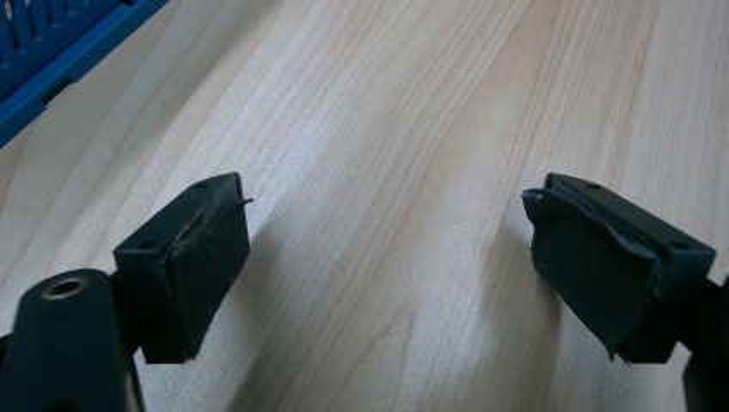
Operator: I want to know how far the surface at 313,356 is from the surface at 91,244. Give it in centimetres. A rough figure will do.
Robot: 7 cm
Operator: how far is it the blue file rack @ 52,52 to the surface at 164,297
Give it in centimetres. A rough figure will do.
Robot: 11 cm
Operator: What is the distance between the camera and the blue file rack @ 52,52? Give it in centimetres. A rough figure will do.
Robot: 12 cm
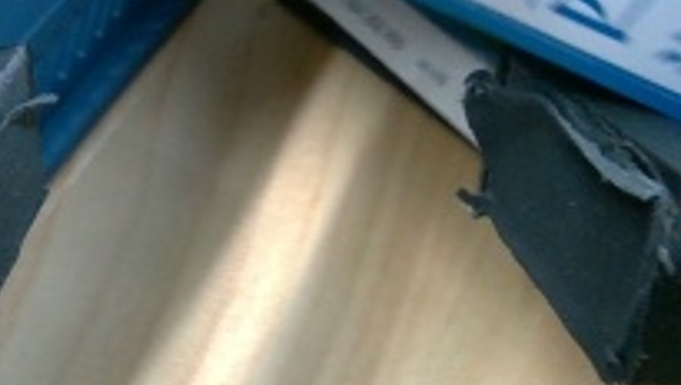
Operator: I want to know how far the surface at 559,74 is from the surface at 357,240. Give it in centimetres. A rough figure will do.
Robot: 7 cm
Operator: how far is it the surface at 187,180 to the surface at 350,197
Give it in centimetres. A rough figure will do.
Robot: 3 cm
Operator: What is the distance between the camera and the surface at 350,197? Give it in centimetres. A rough figure will do.
Robot: 15 cm
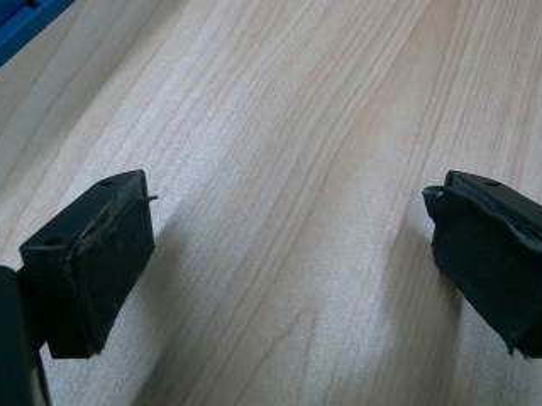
Operator: I want to know how far the surface at 171,112 is from the surface at 258,22. Give it in centimetres. A rough figure will do.
Robot: 5 cm
Operator: how far is it the surface at 361,134 to the surface at 476,330
Give it in centimetres. A rough figure will do.
Robot: 6 cm
Operator: What is the distance between the camera and the surface at 175,307? Give it in centimetres. A rough figure will do.
Robot: 9 cm
